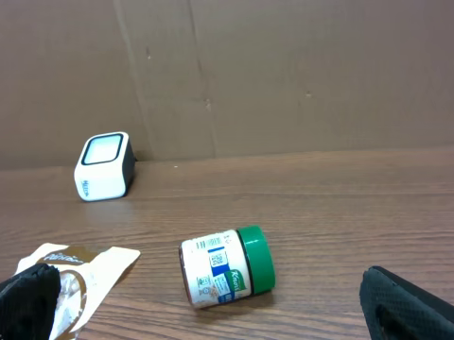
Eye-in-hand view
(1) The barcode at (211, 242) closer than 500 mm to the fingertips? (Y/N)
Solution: Y
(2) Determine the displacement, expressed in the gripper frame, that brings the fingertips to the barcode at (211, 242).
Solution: 5 mm left, 118 mm down, 171 mm forward
